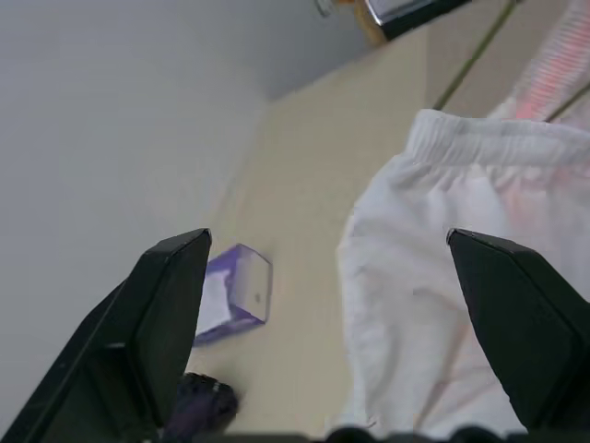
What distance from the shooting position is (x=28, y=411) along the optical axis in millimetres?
52

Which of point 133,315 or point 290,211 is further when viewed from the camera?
point 290,211

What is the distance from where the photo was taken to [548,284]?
0.069 meters

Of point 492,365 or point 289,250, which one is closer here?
point 492,365

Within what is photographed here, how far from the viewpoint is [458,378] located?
24.8cm

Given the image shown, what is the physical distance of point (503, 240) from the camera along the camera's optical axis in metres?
0.087

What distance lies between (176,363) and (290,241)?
40.3cm

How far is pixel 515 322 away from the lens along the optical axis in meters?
0.074

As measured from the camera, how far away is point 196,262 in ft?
0.297

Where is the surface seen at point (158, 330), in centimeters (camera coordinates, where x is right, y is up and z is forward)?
(-2.5, -2.0, 6.6)

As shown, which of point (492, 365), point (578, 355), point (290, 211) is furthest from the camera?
point (290, 211)

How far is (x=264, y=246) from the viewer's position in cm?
50.5

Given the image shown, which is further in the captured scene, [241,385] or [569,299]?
[241,385]

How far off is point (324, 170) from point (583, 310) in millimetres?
472

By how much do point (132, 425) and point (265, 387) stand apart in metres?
0.322

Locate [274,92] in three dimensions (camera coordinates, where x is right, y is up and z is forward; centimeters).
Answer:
(-4.8, 31.6, 87.8)

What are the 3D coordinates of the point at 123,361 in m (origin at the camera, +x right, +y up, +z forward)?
(-0.028, -0.023, 0.059)

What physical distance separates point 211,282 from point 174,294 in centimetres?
35.0

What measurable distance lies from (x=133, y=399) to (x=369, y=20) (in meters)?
0.790

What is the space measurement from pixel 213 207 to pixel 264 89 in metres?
0.352

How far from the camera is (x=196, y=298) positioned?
8.9cm

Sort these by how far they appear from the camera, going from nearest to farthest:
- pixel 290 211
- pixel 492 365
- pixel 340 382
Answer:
pixel 492 365, pixel 340 382, pixel 290 211

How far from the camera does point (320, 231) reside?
0.453 meters
